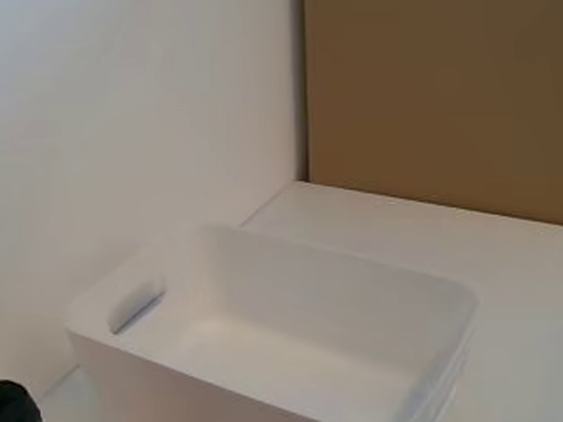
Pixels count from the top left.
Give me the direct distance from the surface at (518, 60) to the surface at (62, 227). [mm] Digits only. 553
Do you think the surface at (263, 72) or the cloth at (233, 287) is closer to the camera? Not in frame
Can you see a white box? Yes
